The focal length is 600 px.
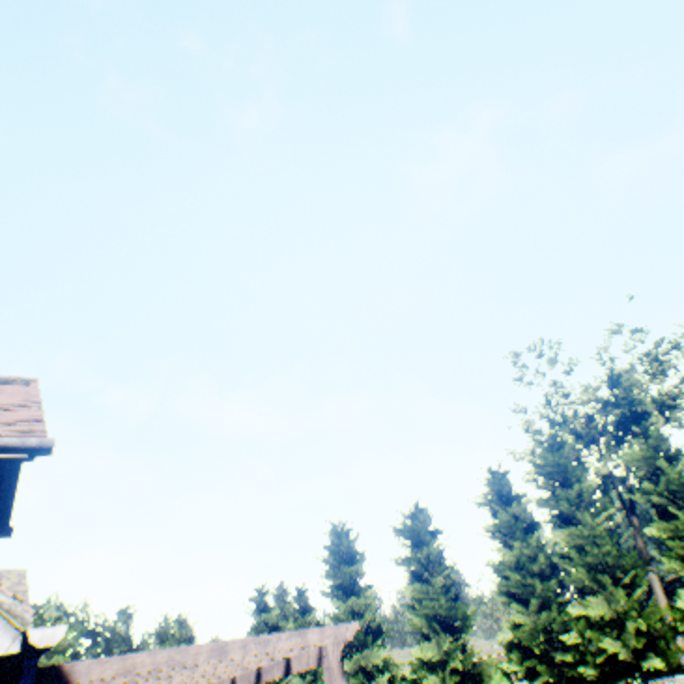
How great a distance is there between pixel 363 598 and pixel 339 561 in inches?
133

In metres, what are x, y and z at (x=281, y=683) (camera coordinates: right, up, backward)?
(-5.35, -28.71, -54.74)

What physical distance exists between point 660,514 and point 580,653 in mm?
7497

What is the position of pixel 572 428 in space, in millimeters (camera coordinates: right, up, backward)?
(15716, -5634, -42383)

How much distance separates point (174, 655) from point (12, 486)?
14.5 ft

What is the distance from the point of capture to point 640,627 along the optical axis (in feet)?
93.0

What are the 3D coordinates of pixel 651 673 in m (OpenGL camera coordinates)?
(13.13, -13.89, -27.71)

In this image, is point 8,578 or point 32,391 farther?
point 8,578

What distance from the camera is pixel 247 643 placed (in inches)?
238

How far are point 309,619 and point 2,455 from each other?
4952 cm

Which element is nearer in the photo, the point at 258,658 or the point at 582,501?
the point at 258,658

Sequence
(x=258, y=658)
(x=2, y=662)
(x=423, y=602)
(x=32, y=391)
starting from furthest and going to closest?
(x=423, y=602) → (x=32, y=391) → (x=258, y=658) → (x=2, y=662)

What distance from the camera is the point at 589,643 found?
29.5 meters

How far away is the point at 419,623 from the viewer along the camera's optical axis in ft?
124

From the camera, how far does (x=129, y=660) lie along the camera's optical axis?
17.9 ft

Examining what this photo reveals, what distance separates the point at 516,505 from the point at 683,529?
1081 centimetres

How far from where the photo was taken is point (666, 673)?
2922cm

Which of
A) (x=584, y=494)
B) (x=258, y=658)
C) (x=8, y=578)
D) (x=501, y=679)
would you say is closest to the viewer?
(x=258, y=658)

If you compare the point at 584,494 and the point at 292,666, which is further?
the point at 584,494

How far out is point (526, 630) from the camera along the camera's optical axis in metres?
32.7

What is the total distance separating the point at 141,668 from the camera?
18.0 feet

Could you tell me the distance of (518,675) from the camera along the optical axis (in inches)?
1292

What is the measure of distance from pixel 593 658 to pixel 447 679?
943 centimetres
